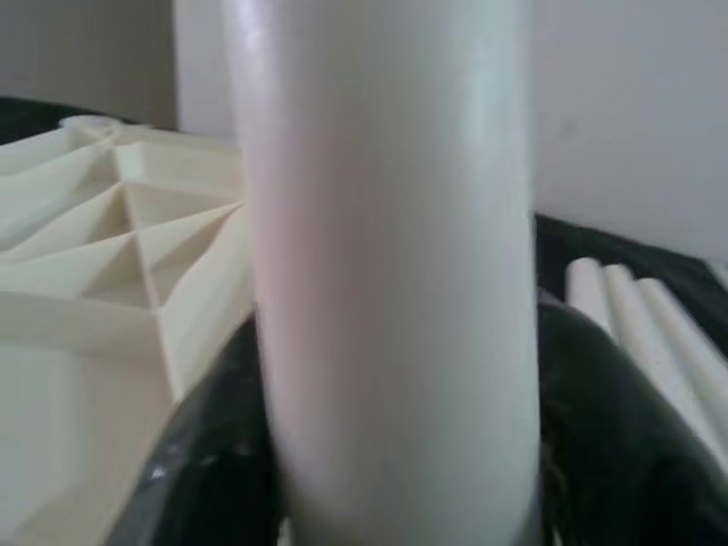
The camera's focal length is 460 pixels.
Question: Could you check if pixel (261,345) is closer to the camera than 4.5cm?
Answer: no

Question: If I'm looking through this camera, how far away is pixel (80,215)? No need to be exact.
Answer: 30cm

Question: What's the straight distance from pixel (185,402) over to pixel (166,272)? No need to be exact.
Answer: 23cm

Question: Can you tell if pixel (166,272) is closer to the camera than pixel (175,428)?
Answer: no

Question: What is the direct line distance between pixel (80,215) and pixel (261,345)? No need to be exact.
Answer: 29cm

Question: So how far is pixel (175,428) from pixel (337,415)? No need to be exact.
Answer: 2cm

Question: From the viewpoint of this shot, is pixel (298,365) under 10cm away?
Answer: yes

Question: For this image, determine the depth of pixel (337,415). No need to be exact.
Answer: 6cm

